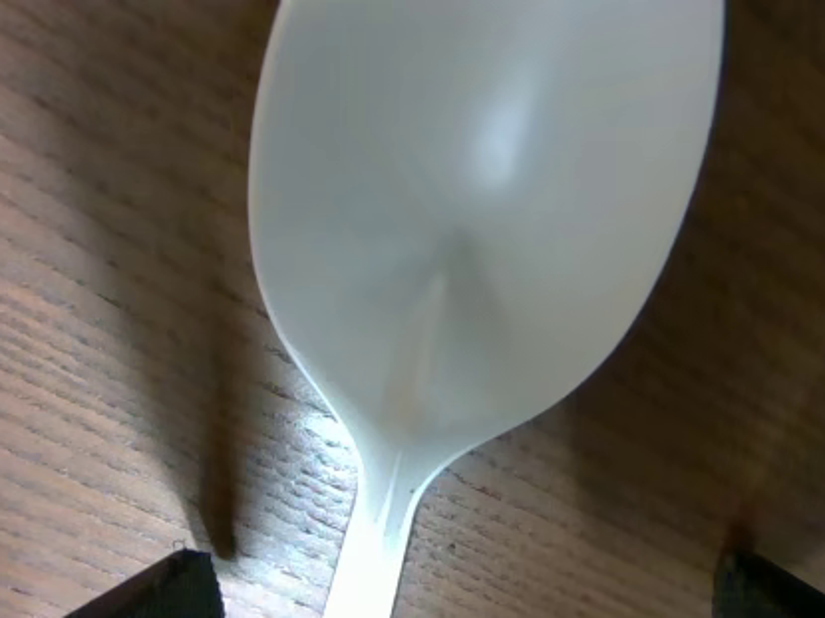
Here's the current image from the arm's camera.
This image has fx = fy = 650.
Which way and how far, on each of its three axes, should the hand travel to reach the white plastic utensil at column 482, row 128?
Right by 0.3 cm, up by 6.5 cm, back by 0.6 cm

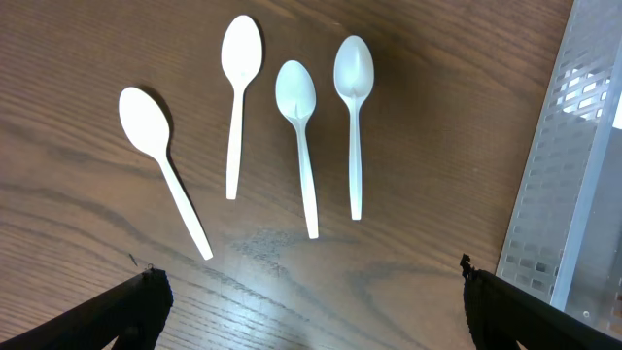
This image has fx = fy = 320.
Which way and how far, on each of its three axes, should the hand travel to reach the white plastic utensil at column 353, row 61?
Right by 3.7 cm, up by 3.8 cm, forward by 23.8 cm

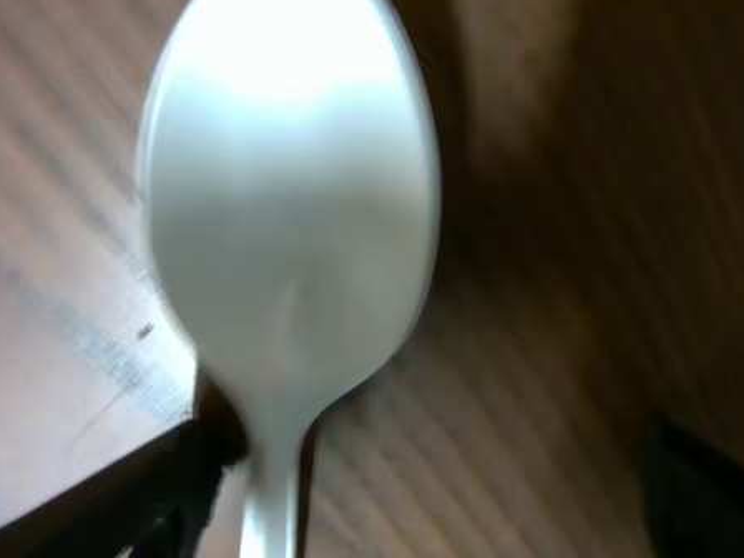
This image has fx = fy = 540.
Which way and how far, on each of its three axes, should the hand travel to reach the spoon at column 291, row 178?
Left by 1.6 cm, up by 5.1 cm, back by 0.5 cm

